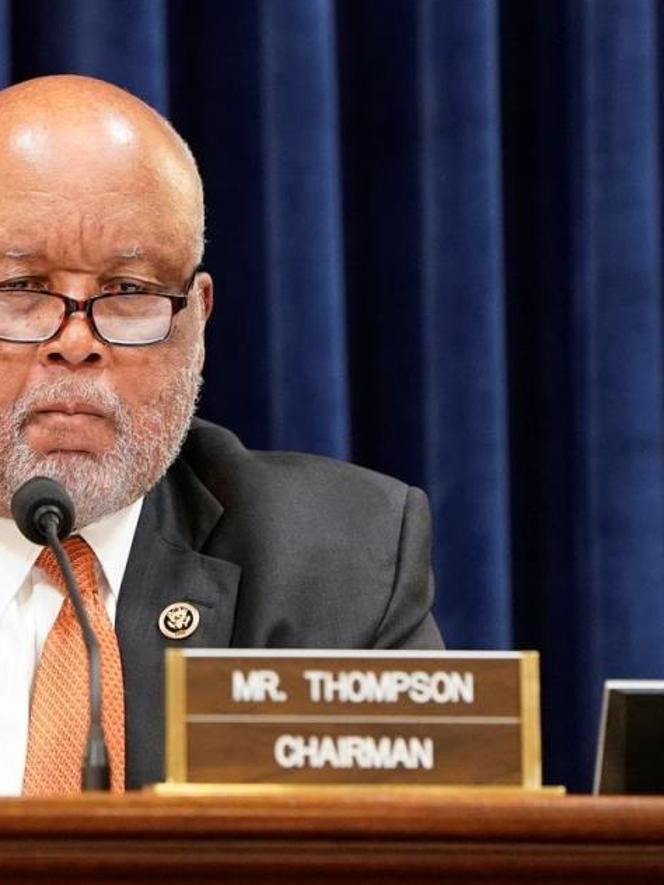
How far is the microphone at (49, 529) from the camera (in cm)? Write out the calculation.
Edge pixels: (31, 477), (111, 784)
Physical size across the line of sight: about 14.7 cm
Apparent size = sqrt((111 - 31)^2 + (784 - 477)^2) = 317 px
Focal length: about 7650 px
Distance from the camera = focal length * physical size / apparent size = 7650 * 14.7 / 317 = 354.7 cm
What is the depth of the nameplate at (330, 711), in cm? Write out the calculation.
Edge pixels: (164, 716), (541, 721)
Physical size across the line of sight: about 16.6 cm
Apparent size = sqrt((541 - 164)^2 + (721 - 716)^2) = 377 px
Distance from the camera = focal length * physical size / apparent size = 7650 * 16.6 / 377 = 336.8 cm
